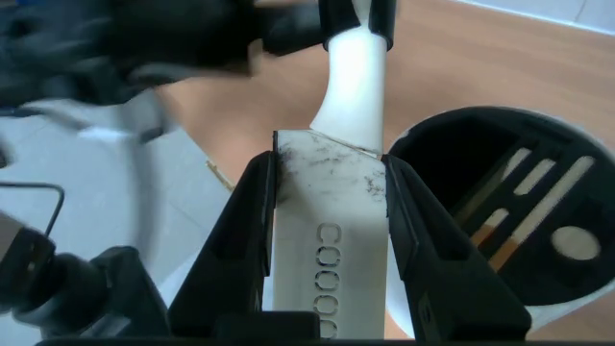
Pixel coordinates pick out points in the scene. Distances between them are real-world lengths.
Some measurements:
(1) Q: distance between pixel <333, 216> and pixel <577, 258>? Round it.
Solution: 6 inches
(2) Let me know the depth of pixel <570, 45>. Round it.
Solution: 21 inches
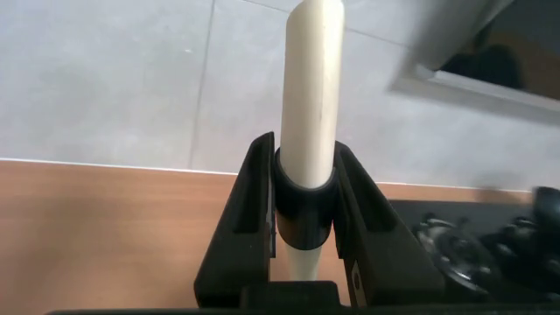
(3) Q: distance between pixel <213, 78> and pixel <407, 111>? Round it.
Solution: 19 inches
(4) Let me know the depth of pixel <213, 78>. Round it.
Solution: 23 inches
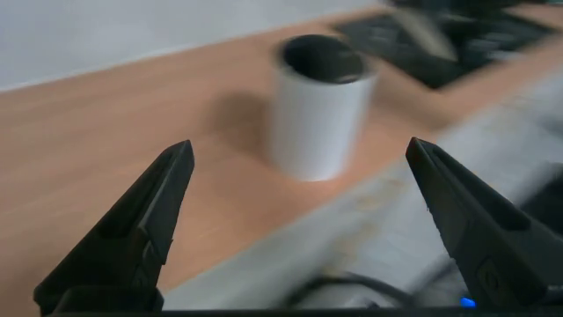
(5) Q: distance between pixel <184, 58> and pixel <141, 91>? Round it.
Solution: 6 inches
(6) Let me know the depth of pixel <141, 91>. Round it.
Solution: 25 inches
